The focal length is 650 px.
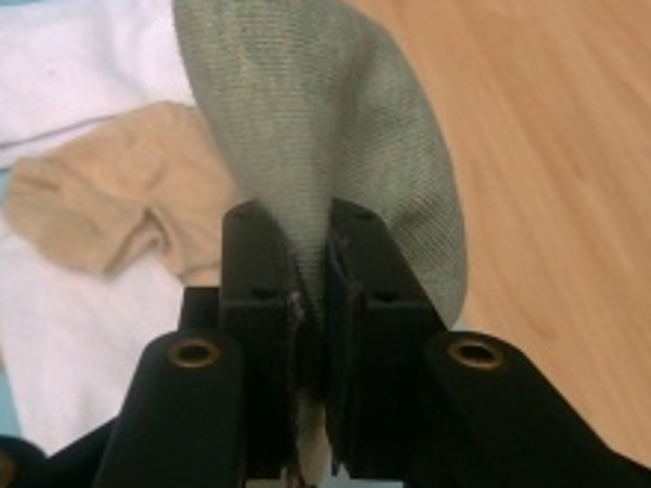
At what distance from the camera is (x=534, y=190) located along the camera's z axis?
0.360 meters

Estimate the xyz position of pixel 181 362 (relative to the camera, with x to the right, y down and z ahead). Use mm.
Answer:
(-16, 13, 71)

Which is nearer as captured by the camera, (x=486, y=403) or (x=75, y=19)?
(x=486, y=403)

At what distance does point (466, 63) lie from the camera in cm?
37.9

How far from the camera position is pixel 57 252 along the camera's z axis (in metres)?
0.252

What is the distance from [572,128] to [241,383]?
0.356 metres

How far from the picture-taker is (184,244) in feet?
0.906

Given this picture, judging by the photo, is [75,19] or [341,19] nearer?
[341,19]

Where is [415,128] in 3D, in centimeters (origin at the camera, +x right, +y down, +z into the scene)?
(1.7, -2.3, 13.1)

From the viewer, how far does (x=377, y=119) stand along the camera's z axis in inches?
5.02

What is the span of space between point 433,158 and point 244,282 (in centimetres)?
6.4

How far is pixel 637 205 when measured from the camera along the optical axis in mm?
377

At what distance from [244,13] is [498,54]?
32.5cm

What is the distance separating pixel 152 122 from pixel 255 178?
20.4cm

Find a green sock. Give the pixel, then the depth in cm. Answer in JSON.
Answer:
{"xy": [318, 122], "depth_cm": 10.1}

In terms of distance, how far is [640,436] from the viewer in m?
0.330

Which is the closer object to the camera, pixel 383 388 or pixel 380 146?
pixel 383 388

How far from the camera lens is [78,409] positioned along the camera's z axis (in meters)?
0.237
